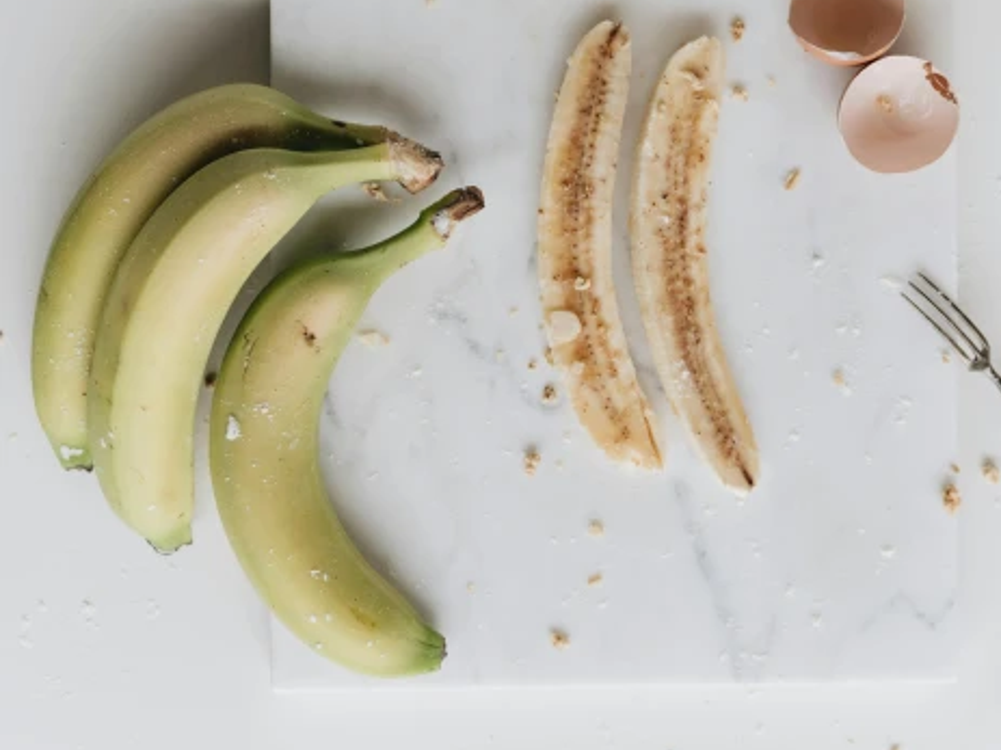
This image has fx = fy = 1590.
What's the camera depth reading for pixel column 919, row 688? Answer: 609 millimetres
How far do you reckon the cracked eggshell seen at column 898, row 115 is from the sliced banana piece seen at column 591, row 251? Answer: 123 millimetres
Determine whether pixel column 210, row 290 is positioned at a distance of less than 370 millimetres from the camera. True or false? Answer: False
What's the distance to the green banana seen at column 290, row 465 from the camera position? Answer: 567 millimetres
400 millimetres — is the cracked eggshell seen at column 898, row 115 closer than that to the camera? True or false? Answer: False
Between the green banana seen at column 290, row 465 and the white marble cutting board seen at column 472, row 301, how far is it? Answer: 89 millimetres
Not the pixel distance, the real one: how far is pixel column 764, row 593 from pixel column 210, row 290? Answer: 232 millimetres
